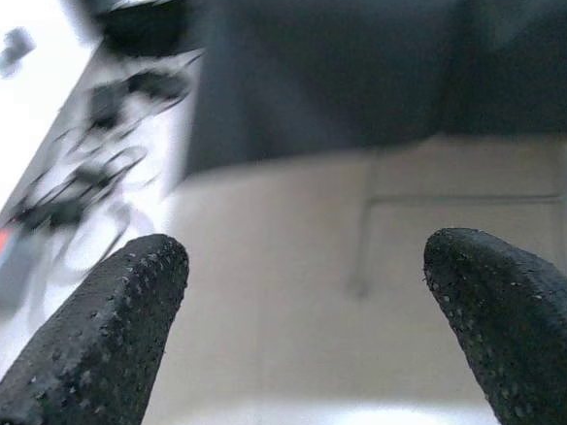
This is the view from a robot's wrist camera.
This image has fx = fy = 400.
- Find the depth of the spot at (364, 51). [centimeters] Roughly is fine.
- roughly 31 centimeters
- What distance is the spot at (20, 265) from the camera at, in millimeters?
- roughly 935 millimeters
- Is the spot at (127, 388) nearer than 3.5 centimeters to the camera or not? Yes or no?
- no
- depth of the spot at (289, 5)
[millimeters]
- roughly 289 millimeters
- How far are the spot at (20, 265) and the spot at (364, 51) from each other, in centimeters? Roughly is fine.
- roughly 97 centimeters
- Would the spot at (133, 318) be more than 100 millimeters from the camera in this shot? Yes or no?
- no
